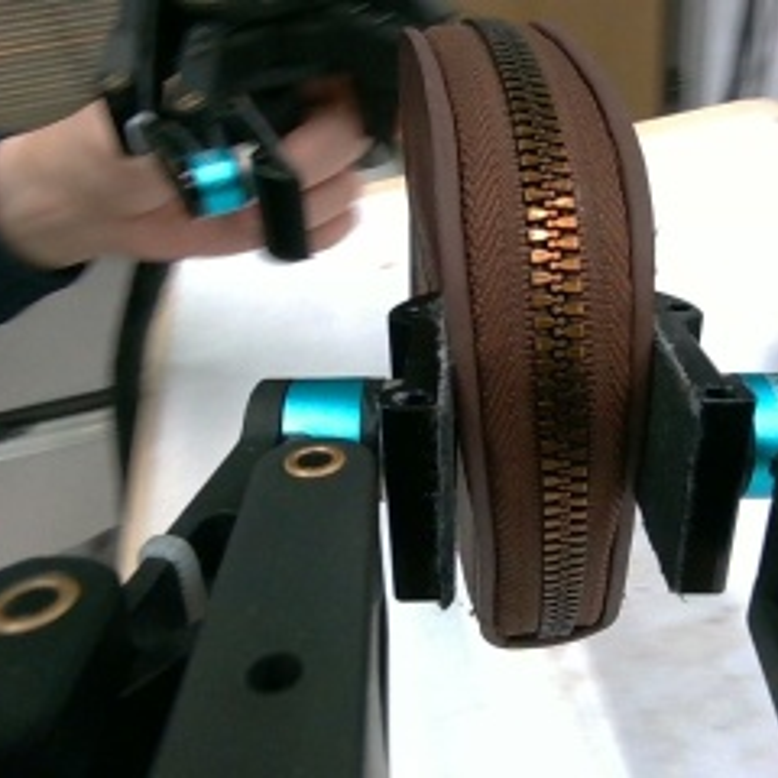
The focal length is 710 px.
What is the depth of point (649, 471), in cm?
9.9
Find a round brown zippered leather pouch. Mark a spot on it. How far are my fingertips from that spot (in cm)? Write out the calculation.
Where the fingertips would meet: at (538, 429), depth ≈ 11.2 cm
Round brown zippered leather pouch: at (526, 186), depth ≈ 9.1 cm
Ahead = object depth − fingertip depth = 9.1 − 11.2 = -2.1 cm
Right of the fingertips ≈ -0.3 cm
Down from the fingertips ≈ -3.3 cm
Straight-line distance = √(ahead² + right² + down²) = √((-2.1)² + (-0.3)² + (-3.3)²) = 3.9 cm
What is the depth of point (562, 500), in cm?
10.0
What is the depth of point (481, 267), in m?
0.09
